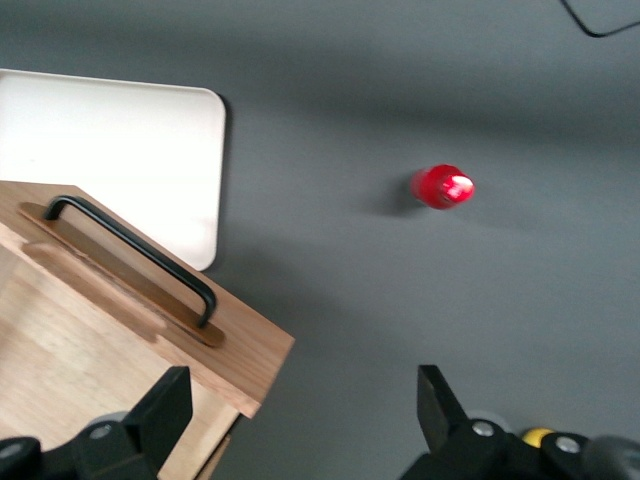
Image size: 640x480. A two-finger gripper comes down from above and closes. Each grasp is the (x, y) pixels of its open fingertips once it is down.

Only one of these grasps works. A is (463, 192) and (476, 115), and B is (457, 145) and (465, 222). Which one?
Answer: B

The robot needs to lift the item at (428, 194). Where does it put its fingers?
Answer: [[441, 212], [446, 159]]

